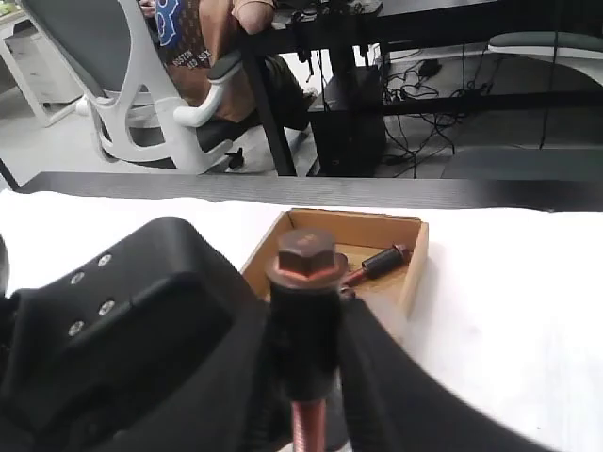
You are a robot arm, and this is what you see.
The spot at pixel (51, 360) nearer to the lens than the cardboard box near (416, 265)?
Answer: yep
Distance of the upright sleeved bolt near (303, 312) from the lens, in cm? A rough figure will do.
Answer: about 10 centimetres
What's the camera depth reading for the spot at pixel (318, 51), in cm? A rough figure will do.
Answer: about 140 centimetres
